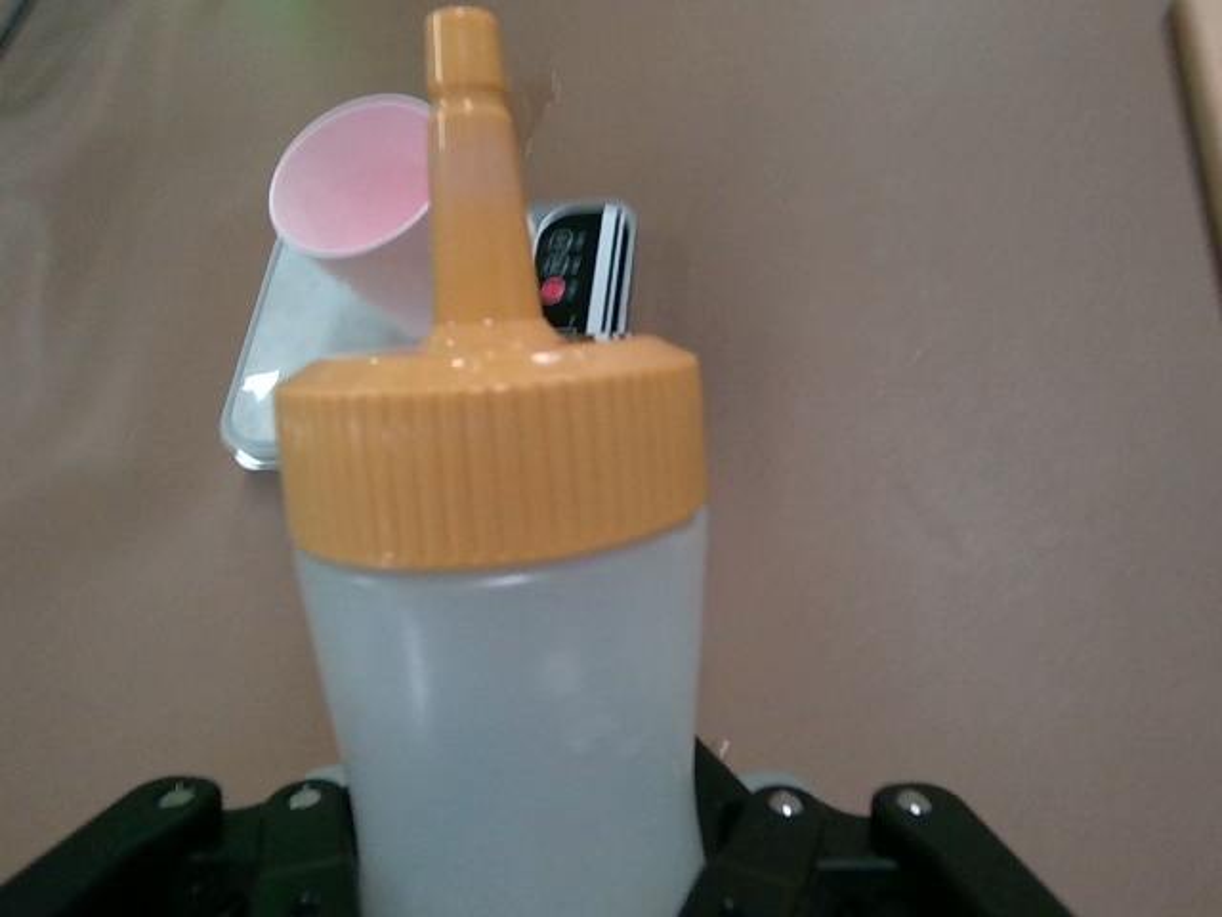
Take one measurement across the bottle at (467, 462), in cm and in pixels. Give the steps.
Real span ≈ 5.4 cm
Edges: (283, 462), (703, 462)
Span in the image = 703 − 283 = 420 px
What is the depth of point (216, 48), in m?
0.545
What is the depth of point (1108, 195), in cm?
33.5
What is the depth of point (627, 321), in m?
0.368
